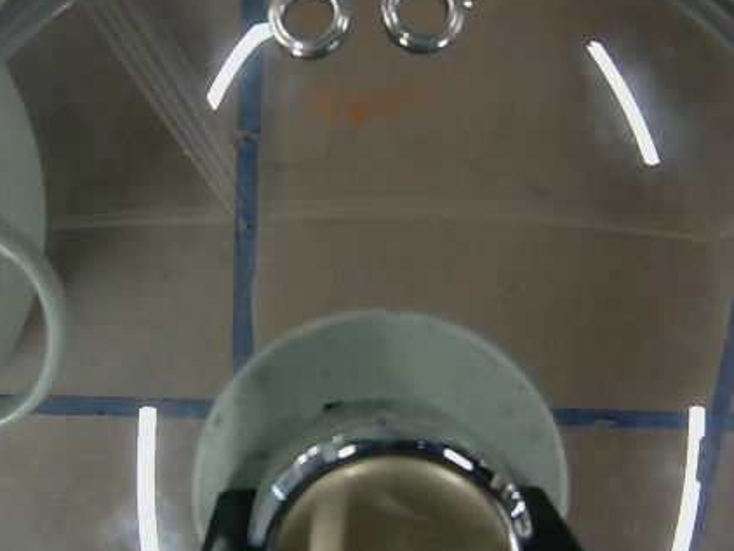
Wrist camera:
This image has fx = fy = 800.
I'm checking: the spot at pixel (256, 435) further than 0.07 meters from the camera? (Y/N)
Y
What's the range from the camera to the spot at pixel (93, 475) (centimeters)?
about 34.0 centimeters
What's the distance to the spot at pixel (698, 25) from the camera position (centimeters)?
about 18.3 centimeters
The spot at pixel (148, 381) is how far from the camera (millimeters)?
about 357 millimeters
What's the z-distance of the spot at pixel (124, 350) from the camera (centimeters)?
about 35.3 centimeters
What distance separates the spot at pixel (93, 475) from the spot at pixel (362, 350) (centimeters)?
about 23.1 centimeters
